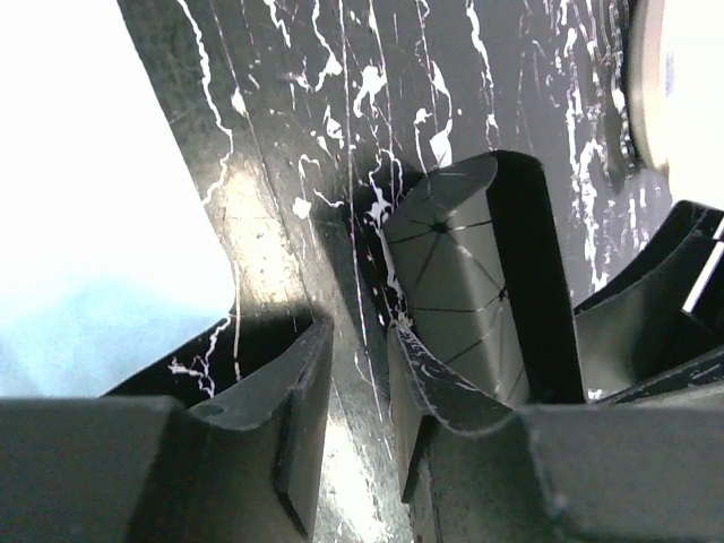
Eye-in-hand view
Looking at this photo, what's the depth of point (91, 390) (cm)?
approx. 10.4 cm
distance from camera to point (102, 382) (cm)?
approx. 10.6 cm
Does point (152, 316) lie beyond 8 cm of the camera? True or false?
true
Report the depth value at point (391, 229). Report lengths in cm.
approx. 15.4 cm
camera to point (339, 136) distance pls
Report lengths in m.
approx. 0.151 m
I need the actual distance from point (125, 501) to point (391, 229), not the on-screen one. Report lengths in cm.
approx. 13.1 cm
